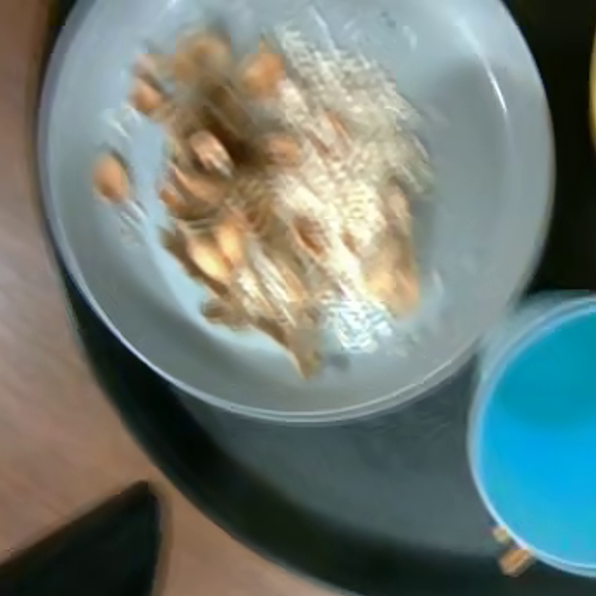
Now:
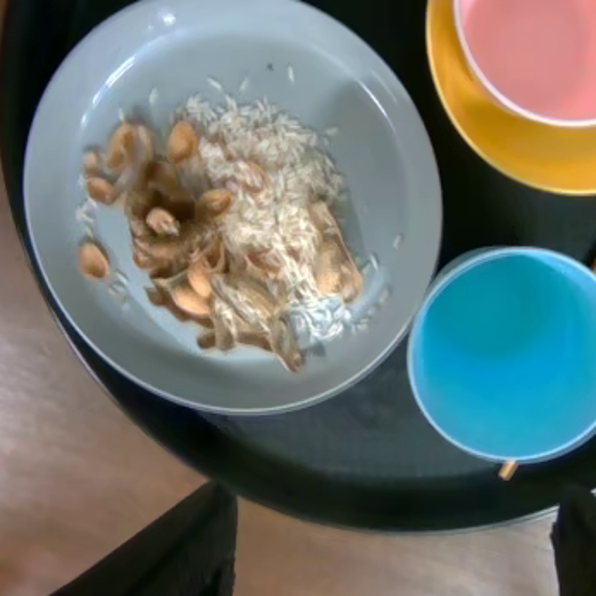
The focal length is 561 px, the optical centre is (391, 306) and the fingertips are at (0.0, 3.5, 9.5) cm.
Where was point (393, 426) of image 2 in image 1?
[400, 474]
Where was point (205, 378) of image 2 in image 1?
[198, 354]
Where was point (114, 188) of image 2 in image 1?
[164, 102]
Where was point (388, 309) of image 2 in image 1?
[436, 338]
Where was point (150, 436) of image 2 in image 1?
[110, 404]
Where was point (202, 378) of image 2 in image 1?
[194, 352]
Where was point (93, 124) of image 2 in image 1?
[160, 19]
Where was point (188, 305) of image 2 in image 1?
[205, 262]
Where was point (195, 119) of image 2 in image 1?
[286, 56]
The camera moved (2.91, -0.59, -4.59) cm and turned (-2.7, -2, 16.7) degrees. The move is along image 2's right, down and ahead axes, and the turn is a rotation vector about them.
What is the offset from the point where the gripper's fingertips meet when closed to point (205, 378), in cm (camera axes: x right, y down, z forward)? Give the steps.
Match in image 1: (198, 354)
Lens distortion: small
Corrected for the turn = (198, 354) rotated by (2.7, 2, -16.7) degrees = (238, 377)
Parallax in x = 238 - 205 = 33 px
Pixels from centre = 238 - 391 = -153 px
Depth = (focal length * move right - pixels from centre * move ahead) / parallax = (561 * 2.91 - (-153) * (-4.59)) / 33 = (1632.51 - 702.27) / 33 = 930.24 / 33 = 28.2 cm
Right of the camera = (x - centre x) * depth / focal length = (205 - 391) * 28.2 / 561 = -9.3 cm
Down from the camera = (y - centre y) * depth / focal length = (378 - 306) * 28.2 / 561 = 3.6 cm
Offset = (right, down, depth) - fingertips = (-9.3, 3.6, 28.2) - (0.0, 3.5, 9.5) = (-9.3, 0.1, 18.7) cm
Is that point where the fingertips would close? no
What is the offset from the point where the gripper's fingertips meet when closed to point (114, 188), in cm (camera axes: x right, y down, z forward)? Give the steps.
Match in image 1: (164, 102)
Lens distortion: small
Corrected for the turn = (164, 102) rotated by (2.7, 2, -16.7) degrees = (130, 147)
Parallax in y = 147 - 188 = -41 px
Pixels from centre = 147 - 306 = -159 px
Depth = (focal length * move down - pixels from centre * move ahead) / parallax = (561 * (-0.59) - (-159) * (-4.59)) / (-41) = (-330.99 - 729.81) / (-41) = -1060.8 / (-41) = 25.9 cm
Right of the camera = (x - centre x) * depth / focal length = (114 - 391) * 25.9 / 561 = -12.8 cm
Down from the camera = (y - centre y) * depth / focal length = (188 - 306) * 25.9 / 561 = -5.4 cm
Offset = (right, down, depth) - fingertips = (-12.8, -5.4, 25.9) - (0.0, 3.5, 9.5) = (-12.8, -8.9, 16.4) cm
Is that point where the fingertips would close? no
